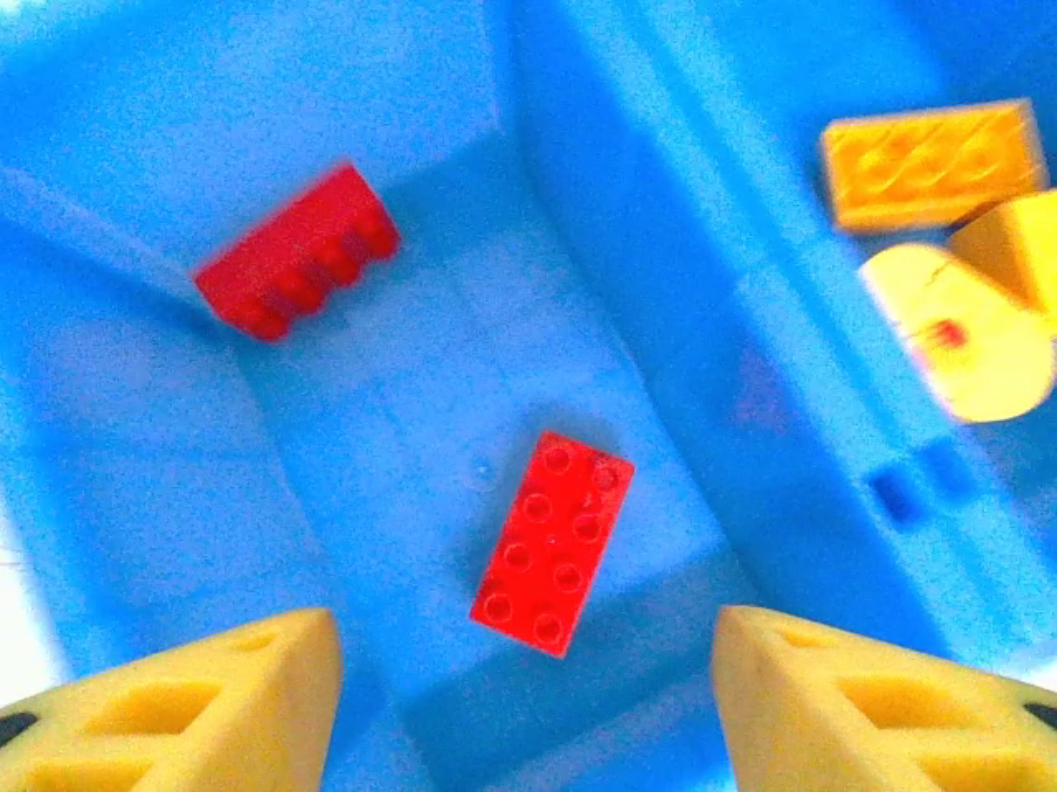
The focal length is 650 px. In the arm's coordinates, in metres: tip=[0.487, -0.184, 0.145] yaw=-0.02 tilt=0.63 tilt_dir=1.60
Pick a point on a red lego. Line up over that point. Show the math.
Red lego: pixel (534, 589)
Going straight down, the gripper lands at: (535, 573)
Offset right in the image: about -0.001 m
Offset up in the image: about -0.005 m
Image right, in the arm's axes = (cos(yaw), sin(yaw)) = (cos(-0.02), sin(-0.02)) = (1.000, -0.020)
Image up, in the arm's axes = (-sin(yaw), cos(yaw)) = (0.020, 1.000)
Move = offset right * image right + offset up * image up = -0.001 * (1.000, -0.020) + (-0.005) * (0.020, 1.000) = (-0.001, -0.005) m
Goal = tip + move = (0.487, -0.184) + (-0.001, -0.005) = (0.486, -0.189) m
Distance to move = sqrt((-0.001)^2 + (-0.005)^2) = 0.005 m
Lined up already (within 0.02 m)? 0.005 < 0.02, so yes
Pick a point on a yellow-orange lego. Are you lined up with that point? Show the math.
Yellow-orange lego: pixel (937, 165)
Going straight down, the gripper lands at: (535, 573)
Offset right in the image: about 0.133 m
Offset up in the image: about 0.129 m
Image right, in the arm's axes = (cos(yaw), sin(yaw)) = (cos(-0.02), sin(-0.02)) = (1.000, -0.020)
Image up, in the arm's axes = (-sin(yaw), cos(yaw)) = (0.020, 1.000)
Move = offset right * image right + offset up * image up = 0.133 * (1.000, -0.020) + 0.129 * (0.020, 1.000) = (0.136, 0.126) m
Goal = tip + move = (0.487, -0.184) + (0.136, 0.126) = (0.623, -0.058) m
Distance to move = sqrt(0.136^2 + 0.126^2) = 0.185 m
Lined up (within 0.02 m)? 0.185 >= 0.02, so no
